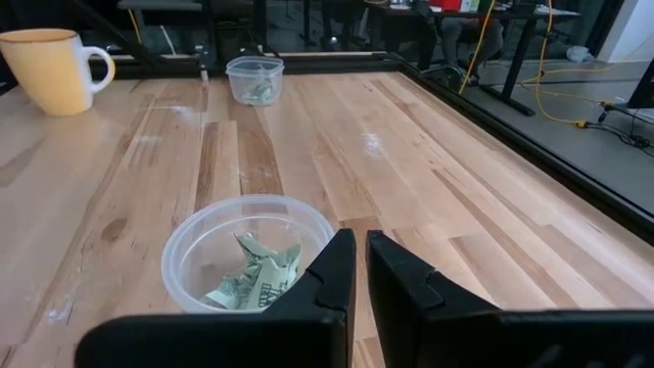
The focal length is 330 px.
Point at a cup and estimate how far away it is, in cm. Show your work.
Location: (46, 54)
Opposite edges: (27, 93), (75, 32)
Size in the image = sqrt((75 - 27)**2 + (93 - 32)**2) = 78 px
Real size ~ 10.5 cm
Distance from the camera = focal length * real size / size in the image = 330 * 10.5 / 78 = 44.4 cm
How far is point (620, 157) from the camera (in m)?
2.20
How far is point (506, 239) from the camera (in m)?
0.30
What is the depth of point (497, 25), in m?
2.44
